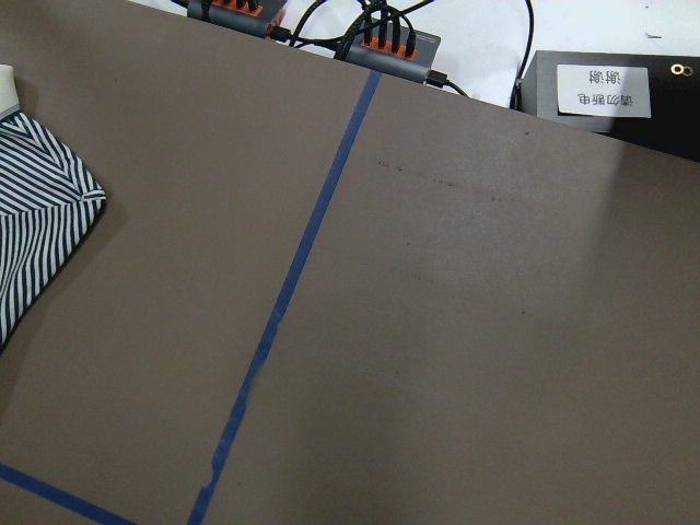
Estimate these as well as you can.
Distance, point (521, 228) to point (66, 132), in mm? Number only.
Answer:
392
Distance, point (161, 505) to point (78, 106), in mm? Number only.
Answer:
338
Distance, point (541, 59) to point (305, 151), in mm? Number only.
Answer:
238
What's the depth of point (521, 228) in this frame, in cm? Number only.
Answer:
39.6
